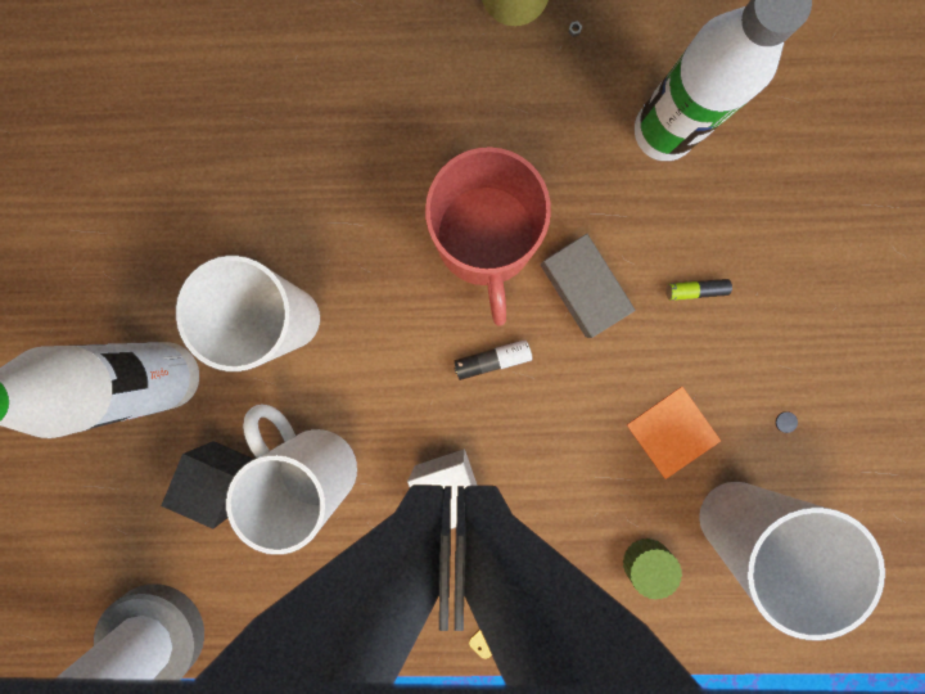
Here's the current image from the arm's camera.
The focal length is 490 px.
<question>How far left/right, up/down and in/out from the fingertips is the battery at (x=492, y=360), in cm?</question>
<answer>Right 3.0 cm, up 1.5 cm and forward 29.5 cm.</answer>
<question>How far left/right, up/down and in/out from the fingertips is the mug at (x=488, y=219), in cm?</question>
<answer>Right 2.8 cm, up 13.6 cm and forward 31.3 cm.</answer>
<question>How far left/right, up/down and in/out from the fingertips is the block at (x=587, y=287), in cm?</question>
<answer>Right 10.7 cm, up 7.6 cm and forward 28.7 cm.</answer>
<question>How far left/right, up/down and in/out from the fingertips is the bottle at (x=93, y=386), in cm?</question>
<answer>Left 23.5 cm, up 0.6 cm and forward 20.1 cm.</answer>
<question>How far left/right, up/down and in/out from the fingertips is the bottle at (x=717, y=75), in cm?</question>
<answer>Right 16.1 cm, up 20.0 cm and forward 19.2 cm.</answer>
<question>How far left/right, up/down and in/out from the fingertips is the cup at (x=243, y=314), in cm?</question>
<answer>Left 17.7 cm, up 5.4 cm and forward 29.3 cm.</answer>
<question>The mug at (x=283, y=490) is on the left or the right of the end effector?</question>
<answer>Left.</answer>
